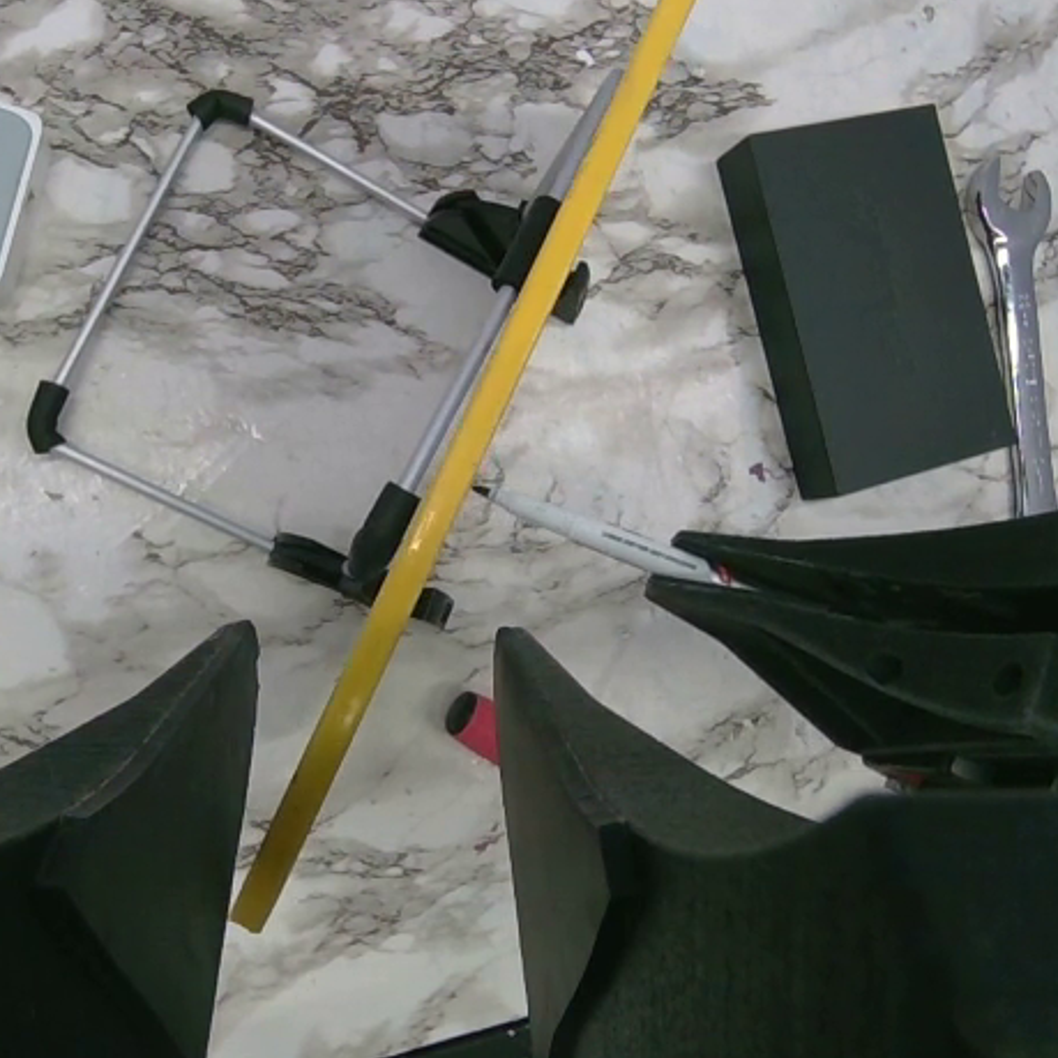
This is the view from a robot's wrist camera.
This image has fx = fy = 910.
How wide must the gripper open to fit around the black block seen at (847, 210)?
102 mm.
